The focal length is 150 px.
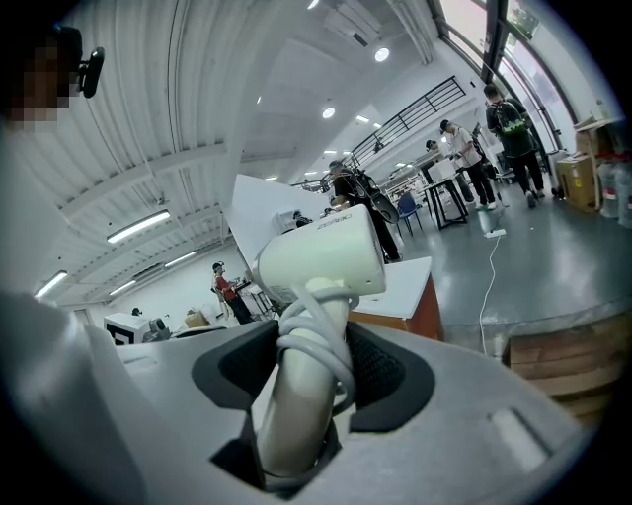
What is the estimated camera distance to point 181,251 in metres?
3.681

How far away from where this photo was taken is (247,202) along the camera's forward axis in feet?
11.868

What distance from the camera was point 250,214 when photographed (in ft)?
11.620

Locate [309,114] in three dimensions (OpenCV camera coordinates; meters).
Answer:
(-0.155, -5.536, 4.929)

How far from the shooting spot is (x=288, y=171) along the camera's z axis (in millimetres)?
8458

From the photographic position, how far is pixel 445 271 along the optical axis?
111.1 cm

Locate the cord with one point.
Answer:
(316, 335)

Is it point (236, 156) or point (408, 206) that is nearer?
point (236, 156)

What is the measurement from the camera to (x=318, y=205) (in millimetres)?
5354

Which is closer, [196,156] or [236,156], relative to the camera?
[196,156]

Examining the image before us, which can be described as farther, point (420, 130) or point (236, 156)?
point (420, 130)

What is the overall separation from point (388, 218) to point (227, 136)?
2.247m

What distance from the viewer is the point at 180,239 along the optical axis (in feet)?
11.481

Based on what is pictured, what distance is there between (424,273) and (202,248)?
221.02 inches

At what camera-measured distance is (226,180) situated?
213.6 centimetres

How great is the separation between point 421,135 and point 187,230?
7724 millimetres

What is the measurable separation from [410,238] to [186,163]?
3632mm

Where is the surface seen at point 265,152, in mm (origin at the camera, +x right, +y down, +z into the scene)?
(-2322, -4653, 6277)
